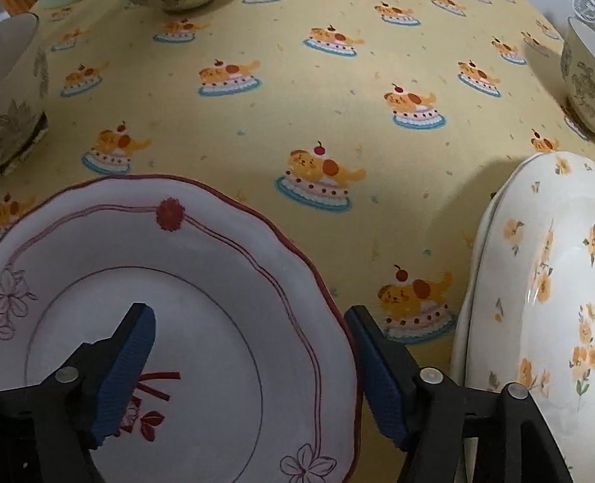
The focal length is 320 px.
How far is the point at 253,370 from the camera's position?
0.389 ft

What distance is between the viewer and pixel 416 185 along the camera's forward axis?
15.9cm

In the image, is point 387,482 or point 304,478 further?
point 387,482

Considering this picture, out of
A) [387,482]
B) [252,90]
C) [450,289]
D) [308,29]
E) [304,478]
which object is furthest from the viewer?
[308,29]

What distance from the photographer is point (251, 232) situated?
4.38 inches

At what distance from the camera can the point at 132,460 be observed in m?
0.101

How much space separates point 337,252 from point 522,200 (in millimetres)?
88

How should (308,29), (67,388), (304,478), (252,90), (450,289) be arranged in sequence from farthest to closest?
(308,29), (252,90), (450,289), (304,478), (67,388)

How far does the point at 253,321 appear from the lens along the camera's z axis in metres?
0.116

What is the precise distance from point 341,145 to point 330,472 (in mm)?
147

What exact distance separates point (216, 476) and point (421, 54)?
0.279 meters

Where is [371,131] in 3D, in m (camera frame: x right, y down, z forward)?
(0.042, -0.059, 0.168)

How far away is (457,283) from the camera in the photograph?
14.3 cm

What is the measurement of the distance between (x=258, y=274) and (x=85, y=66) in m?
0.217

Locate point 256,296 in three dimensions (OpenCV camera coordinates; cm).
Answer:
(-1.4, 2.0, 11.3)

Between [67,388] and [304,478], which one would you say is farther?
[304,478]

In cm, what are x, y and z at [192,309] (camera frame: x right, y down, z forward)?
(-4.2, 2.8, 12.5)

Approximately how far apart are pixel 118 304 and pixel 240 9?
0.761 feet

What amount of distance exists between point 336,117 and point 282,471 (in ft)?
0.555

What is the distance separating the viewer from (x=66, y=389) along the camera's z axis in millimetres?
60

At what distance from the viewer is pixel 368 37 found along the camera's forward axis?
200 mm

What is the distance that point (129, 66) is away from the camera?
18.1 centimetres

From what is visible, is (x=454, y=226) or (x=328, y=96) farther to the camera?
(x=328, y=96)
